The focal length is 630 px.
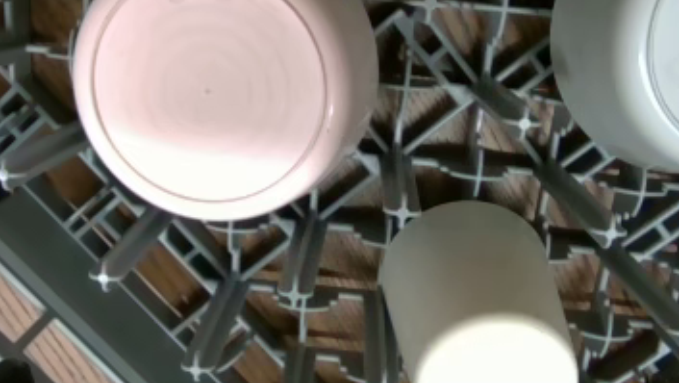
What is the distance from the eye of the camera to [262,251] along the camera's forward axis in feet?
1.065

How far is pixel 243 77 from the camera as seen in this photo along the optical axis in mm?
208

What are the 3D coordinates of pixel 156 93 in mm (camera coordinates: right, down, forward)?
(-62, -33, 211)

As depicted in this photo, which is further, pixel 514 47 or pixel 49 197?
pixel 49 197

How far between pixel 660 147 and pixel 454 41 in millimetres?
105

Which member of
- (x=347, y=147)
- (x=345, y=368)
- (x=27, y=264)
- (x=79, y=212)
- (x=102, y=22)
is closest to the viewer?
(x=102, y=22)

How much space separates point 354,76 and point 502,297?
9.2 centimetres

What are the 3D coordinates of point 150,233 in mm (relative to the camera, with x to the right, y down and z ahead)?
(-84, 19, 278)

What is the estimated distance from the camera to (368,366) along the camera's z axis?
270 mm

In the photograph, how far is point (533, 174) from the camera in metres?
0.299

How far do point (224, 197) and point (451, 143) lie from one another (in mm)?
128

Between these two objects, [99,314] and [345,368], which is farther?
[345,368]

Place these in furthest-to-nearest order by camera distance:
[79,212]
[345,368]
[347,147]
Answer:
[345,368] > [79,212] > [347,147]

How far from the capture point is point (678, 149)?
0.218 metres

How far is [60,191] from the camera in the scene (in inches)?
12.54

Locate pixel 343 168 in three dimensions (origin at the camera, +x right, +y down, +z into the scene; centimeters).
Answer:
(0.2, -1.2, 30.9)

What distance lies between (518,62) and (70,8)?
21.2cm

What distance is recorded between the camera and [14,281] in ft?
0.905

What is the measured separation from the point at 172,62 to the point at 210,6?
0.075 ft

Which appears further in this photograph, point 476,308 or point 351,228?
point 351,228

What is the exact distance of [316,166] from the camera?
0.219 m

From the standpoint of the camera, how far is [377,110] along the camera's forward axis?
0.975 ft
